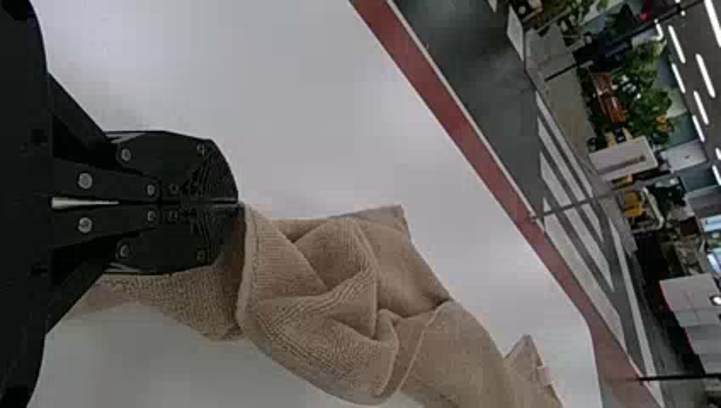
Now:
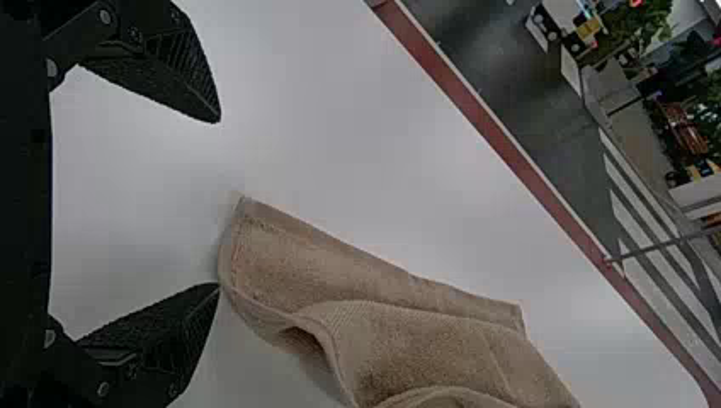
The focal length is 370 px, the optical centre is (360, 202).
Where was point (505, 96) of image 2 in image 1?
[452, 53]
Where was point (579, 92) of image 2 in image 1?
[521, 55]
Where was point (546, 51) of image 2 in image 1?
[494, 11]
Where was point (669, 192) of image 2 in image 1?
[589, 156]
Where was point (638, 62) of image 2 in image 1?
[577, 30]
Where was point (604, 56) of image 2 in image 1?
[547, 21]
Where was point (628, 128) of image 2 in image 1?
[561, 94]
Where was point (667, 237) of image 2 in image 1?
[583, 196]
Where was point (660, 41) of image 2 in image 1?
[597, 11]
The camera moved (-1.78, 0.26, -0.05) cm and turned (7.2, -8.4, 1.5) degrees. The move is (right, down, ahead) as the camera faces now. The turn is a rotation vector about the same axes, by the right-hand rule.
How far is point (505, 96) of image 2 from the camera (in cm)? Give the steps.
Match in image 1: (452, 53)
Lens distortion: small
Corrected for the turn = (452, 53) rotated by (-7.2, 8.4, -1.5) degrees = (503, 96)
Parallax in x = 503 − 505 = -2 px, too small to triangulate
Depth ≈ 346.2 cm
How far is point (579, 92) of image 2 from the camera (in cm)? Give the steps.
Match in image 1: (521, 55)
Lens distortion: small
Corrected for the turn = (521, 55) rotated by (-7.2, 8.4, -1.5) degrees = (578, 93)
Parallax in x = 578 − 579 = -1 px, too small to triangulate
Depth ≈ 592.2 cm
